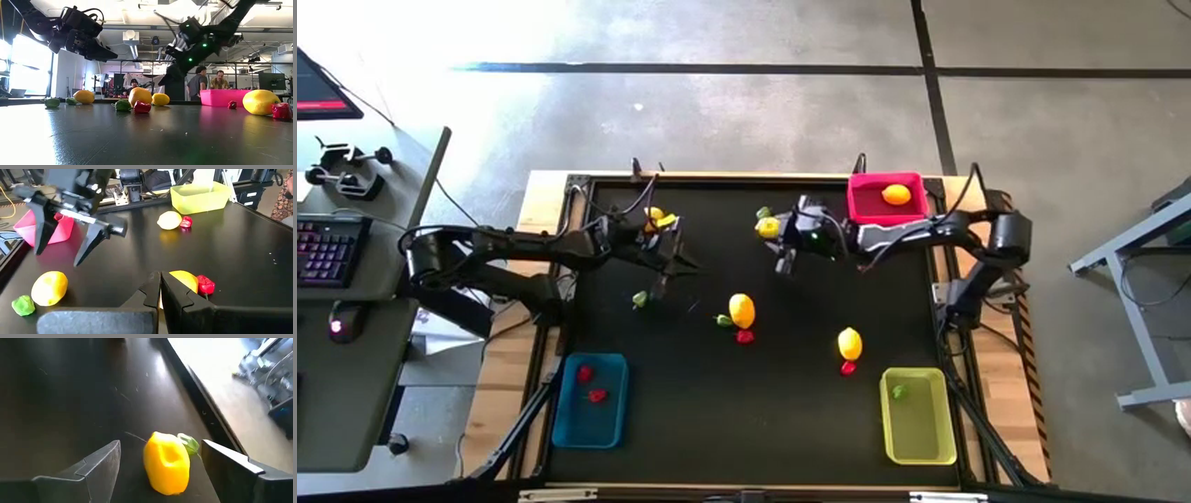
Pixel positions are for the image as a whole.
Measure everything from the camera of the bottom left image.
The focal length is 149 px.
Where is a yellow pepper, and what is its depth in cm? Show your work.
Location: (166, 461)
Edge pixels: (143, 463), (189, 463)
Size in the image = 189 - 143 = 46 px
Real size ≈ 5.1 cm
Distance from the camera = focal length × real size / size in the image = 149 × 5.1 / 46 = 16.5 cm
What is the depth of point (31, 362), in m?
0.207
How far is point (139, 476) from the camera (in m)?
0.179
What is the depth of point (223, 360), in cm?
270.9
